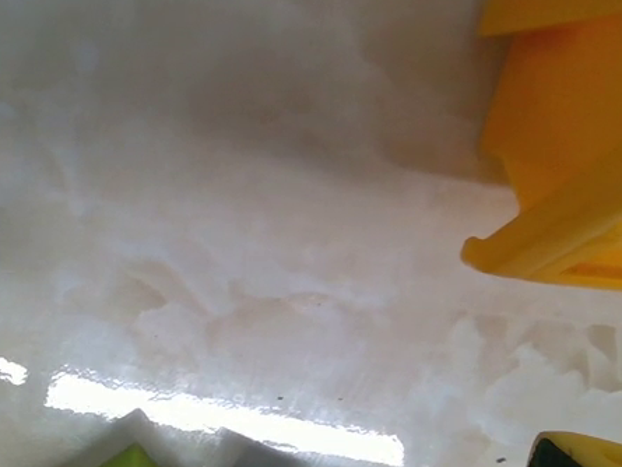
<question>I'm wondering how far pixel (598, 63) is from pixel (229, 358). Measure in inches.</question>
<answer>4.0</answer>
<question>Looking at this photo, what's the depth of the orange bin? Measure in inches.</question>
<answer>4.1</answer>
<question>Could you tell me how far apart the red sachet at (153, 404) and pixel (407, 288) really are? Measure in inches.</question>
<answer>not found</answer>
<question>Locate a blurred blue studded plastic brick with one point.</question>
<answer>not in frame</answer>
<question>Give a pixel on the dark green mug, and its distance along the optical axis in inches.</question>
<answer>not visible</answer>
